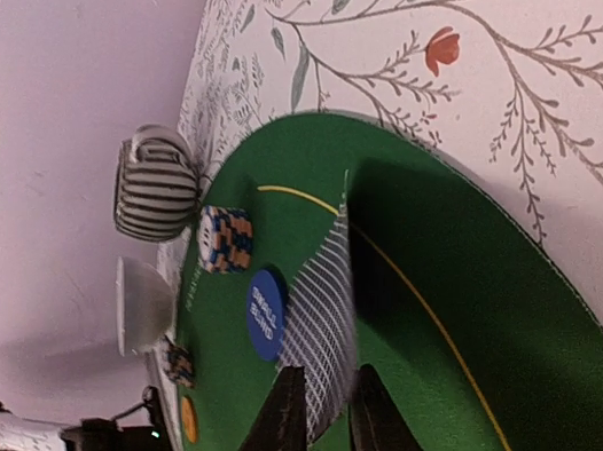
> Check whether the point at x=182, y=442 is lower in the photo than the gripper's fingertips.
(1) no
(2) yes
2
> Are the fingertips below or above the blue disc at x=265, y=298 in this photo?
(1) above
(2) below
2
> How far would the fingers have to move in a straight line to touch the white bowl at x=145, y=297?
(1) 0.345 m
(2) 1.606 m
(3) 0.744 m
1
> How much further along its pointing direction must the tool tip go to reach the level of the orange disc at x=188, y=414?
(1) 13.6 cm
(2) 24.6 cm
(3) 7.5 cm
1
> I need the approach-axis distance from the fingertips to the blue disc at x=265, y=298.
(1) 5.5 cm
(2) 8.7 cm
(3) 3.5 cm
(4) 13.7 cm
2
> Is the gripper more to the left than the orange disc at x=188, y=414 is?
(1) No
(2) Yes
1
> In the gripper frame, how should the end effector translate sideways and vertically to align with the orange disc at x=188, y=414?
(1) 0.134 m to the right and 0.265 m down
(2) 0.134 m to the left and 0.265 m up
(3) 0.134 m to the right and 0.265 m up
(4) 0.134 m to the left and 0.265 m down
4
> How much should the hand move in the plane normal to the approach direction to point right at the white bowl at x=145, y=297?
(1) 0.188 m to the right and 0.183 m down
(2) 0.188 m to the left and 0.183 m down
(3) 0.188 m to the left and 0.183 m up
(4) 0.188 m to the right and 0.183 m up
2
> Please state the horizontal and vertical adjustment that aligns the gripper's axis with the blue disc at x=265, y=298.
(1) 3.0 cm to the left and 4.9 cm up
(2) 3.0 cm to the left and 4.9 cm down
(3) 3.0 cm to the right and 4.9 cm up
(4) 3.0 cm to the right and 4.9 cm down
2
